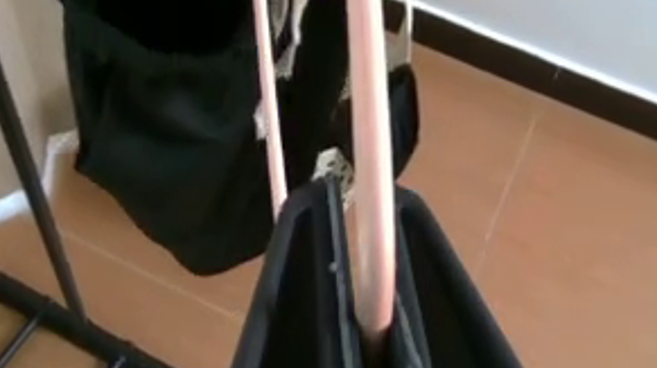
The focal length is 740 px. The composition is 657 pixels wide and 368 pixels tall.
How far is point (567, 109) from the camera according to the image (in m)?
1.588

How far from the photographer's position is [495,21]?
5.165 ft

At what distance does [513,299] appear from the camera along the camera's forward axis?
128.2 cm

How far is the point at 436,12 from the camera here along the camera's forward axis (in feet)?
5.334

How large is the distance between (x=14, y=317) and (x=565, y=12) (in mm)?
1177

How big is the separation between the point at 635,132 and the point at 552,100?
182 mm

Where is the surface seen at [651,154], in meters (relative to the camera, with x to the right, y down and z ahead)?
(0.661, -0.059, 1.533)

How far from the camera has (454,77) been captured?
5.304 ft

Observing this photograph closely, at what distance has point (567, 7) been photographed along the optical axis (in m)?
1.477

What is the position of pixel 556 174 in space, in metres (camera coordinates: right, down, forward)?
(0.450, -0.017, 1.473)

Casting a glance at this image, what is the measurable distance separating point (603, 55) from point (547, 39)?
115mm

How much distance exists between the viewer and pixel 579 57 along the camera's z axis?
1.536 m

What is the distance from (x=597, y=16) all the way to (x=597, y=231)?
41.7cm

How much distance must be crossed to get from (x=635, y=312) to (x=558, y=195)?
26.9cm

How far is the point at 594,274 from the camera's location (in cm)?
133.4

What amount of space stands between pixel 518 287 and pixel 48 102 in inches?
35.56

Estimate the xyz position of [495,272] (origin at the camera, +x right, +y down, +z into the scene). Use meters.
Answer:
(0.298, 0.158, 1.316)

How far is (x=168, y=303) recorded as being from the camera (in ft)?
4.040
